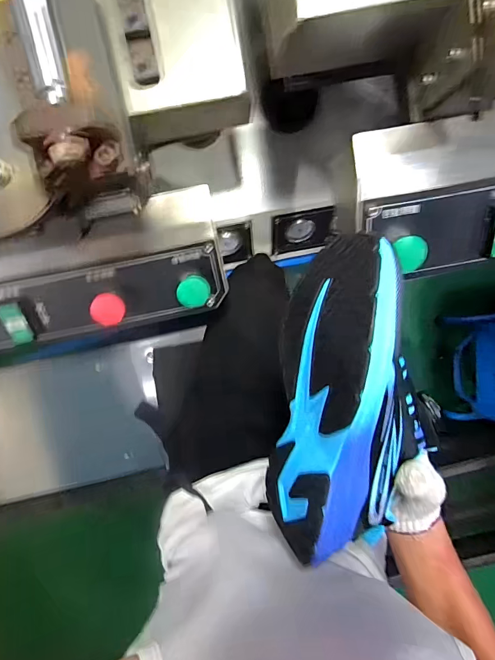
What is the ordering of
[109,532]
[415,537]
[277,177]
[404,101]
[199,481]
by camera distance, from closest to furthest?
[404,101]
[415,537]
[199,481]
[277,177]
[109,532]

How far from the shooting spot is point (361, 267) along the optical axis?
24.7cm

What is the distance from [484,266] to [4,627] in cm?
176.4

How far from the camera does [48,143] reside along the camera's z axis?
27.3 centimetres

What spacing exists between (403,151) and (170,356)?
45.0 cm

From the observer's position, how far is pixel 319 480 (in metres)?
0.275

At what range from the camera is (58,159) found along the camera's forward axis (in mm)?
272

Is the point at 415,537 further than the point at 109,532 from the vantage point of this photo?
No

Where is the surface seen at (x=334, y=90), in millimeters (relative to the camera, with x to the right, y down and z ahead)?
(127, -348, 538)

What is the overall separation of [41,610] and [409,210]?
0.844 metres

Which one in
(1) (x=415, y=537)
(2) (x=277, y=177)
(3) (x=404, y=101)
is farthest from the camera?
(2) (x=277, y=177)

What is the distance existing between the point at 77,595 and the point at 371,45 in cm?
90.8

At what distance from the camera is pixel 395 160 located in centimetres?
35.7

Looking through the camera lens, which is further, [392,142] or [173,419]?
[173,419]

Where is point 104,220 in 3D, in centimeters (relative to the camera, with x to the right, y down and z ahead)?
(-17.0, -13.0, 44.1)

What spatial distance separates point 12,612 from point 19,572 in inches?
2.19

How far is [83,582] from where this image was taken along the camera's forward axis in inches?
27.10

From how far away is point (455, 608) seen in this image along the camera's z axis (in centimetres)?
38.0

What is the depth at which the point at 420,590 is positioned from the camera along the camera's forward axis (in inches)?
15.12

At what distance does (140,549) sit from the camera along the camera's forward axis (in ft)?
2.434

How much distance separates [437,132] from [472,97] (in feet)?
0.158

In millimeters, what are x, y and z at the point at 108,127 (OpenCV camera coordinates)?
(-107, -156, 284)
